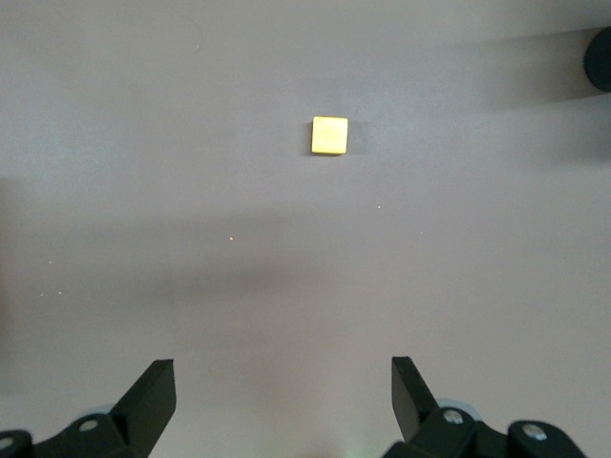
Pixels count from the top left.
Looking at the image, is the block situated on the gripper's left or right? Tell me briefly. My answer: right.
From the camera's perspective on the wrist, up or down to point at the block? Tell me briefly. Direction: up.
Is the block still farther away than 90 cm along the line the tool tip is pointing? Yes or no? No.
